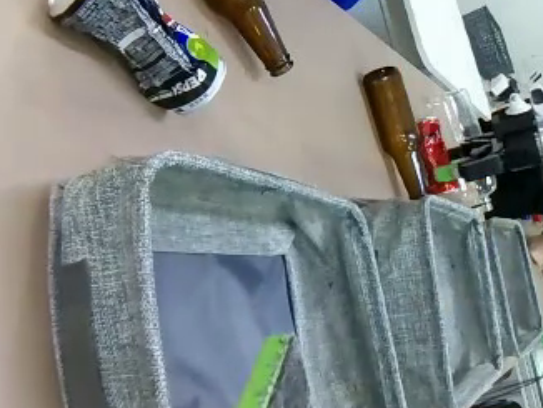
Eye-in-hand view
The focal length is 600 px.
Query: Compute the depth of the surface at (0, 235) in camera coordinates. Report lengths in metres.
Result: 0.305
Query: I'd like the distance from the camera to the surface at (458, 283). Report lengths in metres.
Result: 0.806
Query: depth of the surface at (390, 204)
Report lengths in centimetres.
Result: 58.9
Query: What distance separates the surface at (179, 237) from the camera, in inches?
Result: 16.3
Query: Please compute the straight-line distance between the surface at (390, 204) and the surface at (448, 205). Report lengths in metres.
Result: 0.154
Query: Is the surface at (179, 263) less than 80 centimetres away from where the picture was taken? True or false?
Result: True.
